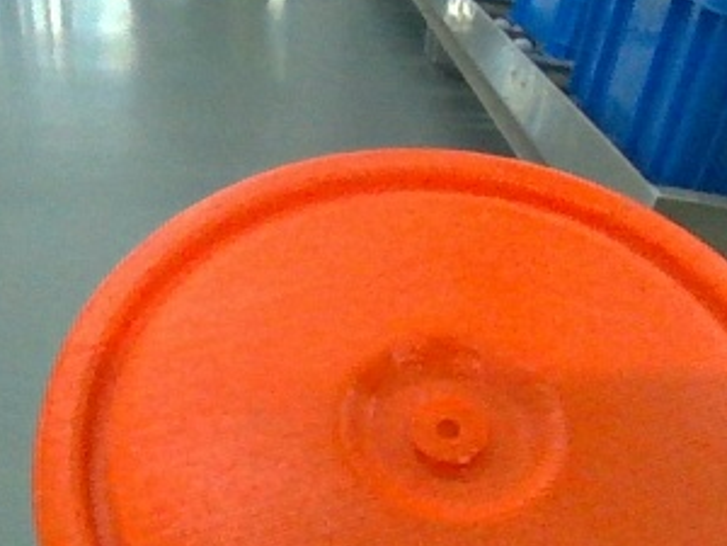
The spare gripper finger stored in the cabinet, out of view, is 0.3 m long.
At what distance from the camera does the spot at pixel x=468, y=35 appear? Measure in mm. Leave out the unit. 1516
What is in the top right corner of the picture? Blue ribbed plastic containers
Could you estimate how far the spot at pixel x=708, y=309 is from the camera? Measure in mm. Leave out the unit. 69
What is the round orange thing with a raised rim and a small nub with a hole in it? It looks like a round plastic lid or disc.
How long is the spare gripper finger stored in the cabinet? The spare gripper finger is 0.3 m long.
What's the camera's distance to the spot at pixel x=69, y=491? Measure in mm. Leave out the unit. 59
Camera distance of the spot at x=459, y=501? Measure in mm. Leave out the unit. 62
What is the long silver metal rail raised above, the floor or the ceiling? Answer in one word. Floor
